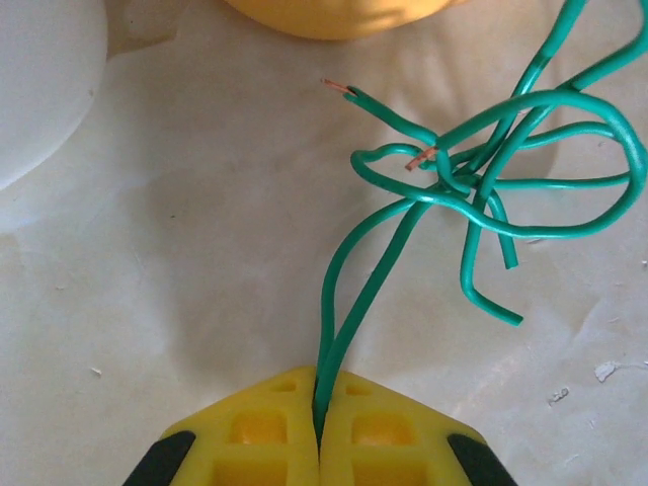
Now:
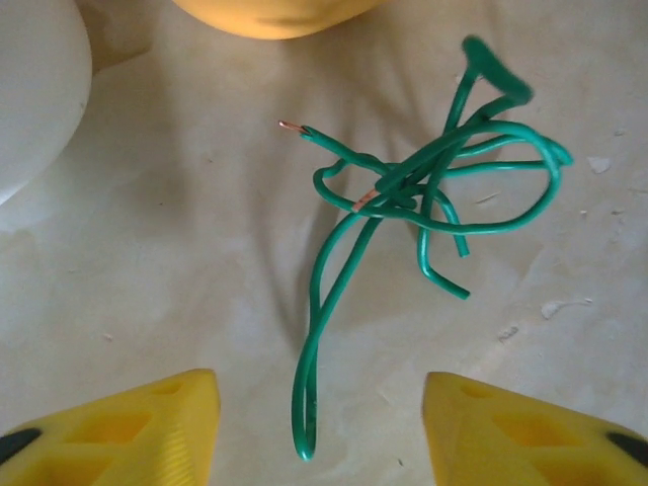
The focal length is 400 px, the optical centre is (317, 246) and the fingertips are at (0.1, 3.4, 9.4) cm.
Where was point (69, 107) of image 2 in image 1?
[77, 94]
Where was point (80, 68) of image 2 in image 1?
[95, 49]
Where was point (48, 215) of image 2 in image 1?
[38, 218]
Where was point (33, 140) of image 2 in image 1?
[32, 128]
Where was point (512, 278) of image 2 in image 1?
[565, 332]
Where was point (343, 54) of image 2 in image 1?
[392, 62]
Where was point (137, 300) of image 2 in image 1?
[135, 329]
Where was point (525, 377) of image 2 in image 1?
[575, 449]
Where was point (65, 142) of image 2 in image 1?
[68, 133]
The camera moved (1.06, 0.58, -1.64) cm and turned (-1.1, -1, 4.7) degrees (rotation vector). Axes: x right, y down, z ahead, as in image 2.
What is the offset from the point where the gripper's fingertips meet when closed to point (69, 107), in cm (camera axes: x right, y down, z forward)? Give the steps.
Same point in image 1: (77, 94)
Lens distortion: small
Without the rotation = (77, 94) rotated by (1.1, 1, -4.7) degrees = (73, 107)
Shift in x = 73 - 69 = 4 px, too small to triangulate
Depth ≈ 10.1 cm
Right of the camera ≈ -6.4 cm
Down from the camera ≈ -3.6 cm
Offset = (right, down, depth) - fingertips = (-6.4, -3.6, 10.1) - (0.1, 3.4, 9.4) = (-6.5, -7.0, 0.7) cm
If I closed now, would that point be between the fingertips? no
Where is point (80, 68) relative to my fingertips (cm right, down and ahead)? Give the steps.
Same point in image 1: (95, 49)
Lens distortion: small
Without the rotation = (95, 49) rotated by (1.1, 1, -4.7) degrees = (86, 60)
Shift in y = 60 - 68 = -8 px, too small to triangulate
Depth ≈ 10.2 cm
Right of the camera = (x - centre x) * depth / focal length = (80 - 317) * 10.2 / 400 = -6.0 cm
Down from the camera = (y - centre y) * depth / focal length = (68 - 246) * 10.2 / 400 = -4.5 cm
Offset = (right, down, depth) - fingertips = (-6.0, -4.5, 10.2) - (0.1, 3.4, 9.4) = (-6.1, -7.9, 0.8) cm
If I closed now, would that point be between the fingertips? no
